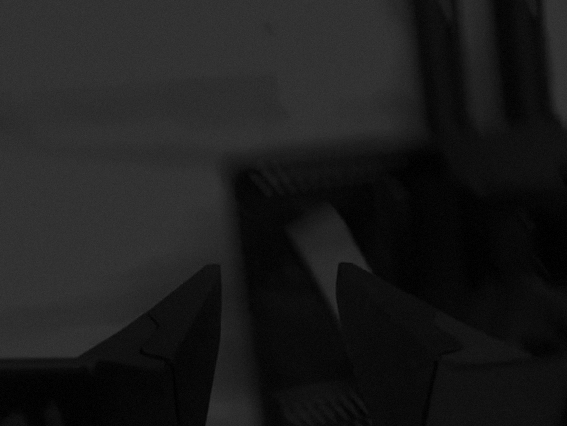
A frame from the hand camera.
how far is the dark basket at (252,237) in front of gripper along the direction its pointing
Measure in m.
About 0.119 m
